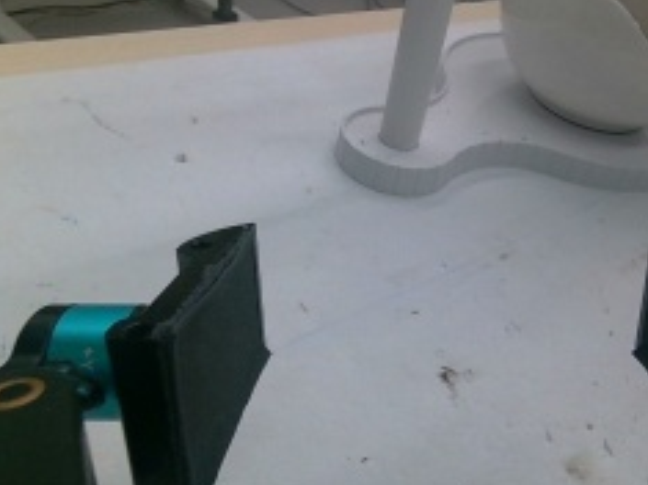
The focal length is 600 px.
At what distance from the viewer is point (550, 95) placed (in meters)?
0.321

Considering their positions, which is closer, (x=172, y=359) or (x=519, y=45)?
(x=172, y=359)

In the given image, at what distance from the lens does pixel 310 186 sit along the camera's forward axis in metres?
0.277

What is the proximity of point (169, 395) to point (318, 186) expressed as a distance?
20.7cm

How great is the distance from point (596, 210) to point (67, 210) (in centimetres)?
24.3

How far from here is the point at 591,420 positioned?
0.196 metres

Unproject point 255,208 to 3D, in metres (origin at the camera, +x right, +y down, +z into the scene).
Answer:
(-0.028, -0.014, 0.260)

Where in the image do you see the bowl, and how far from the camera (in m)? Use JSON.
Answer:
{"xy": [608, 53], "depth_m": 0.279}

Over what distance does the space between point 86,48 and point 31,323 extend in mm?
298

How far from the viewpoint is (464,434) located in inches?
7.37

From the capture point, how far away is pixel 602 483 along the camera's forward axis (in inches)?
7.02

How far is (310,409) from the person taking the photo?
0.189m

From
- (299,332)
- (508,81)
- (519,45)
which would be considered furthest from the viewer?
(508,81)

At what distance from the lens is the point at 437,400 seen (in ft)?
0.643

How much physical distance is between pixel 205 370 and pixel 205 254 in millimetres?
21

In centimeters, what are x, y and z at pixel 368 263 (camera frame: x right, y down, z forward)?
(1.8, 0.8, 24.3)

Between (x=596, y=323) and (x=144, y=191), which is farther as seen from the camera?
(x=144, y=191)

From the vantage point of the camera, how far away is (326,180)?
0.924 ft
